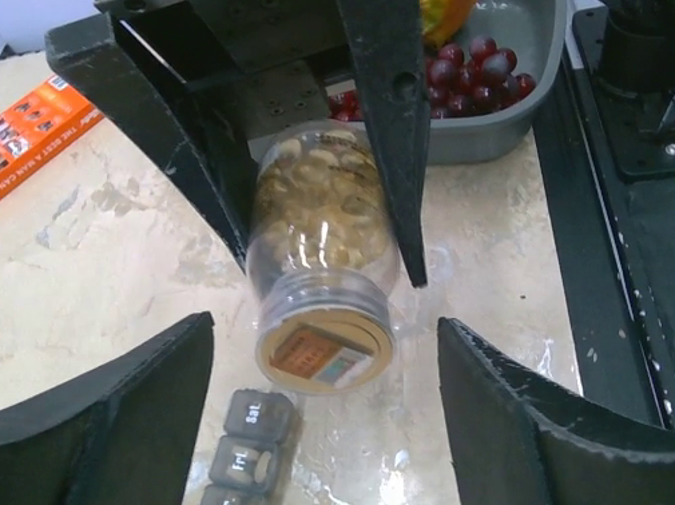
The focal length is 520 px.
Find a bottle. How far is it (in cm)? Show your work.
Location: (322, 255)
Endpoints: (247, 257), (397, 257)
Span in the image = 397 − 247 = 150 px
Real span ≈ 4.8 cm
Distance from the camera = focal length × real span / span in the image = 520 × 4.8 / 150 = 16.6 cm
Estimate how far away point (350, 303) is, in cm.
13.7
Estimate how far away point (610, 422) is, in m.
0.079
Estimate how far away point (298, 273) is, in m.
0.150
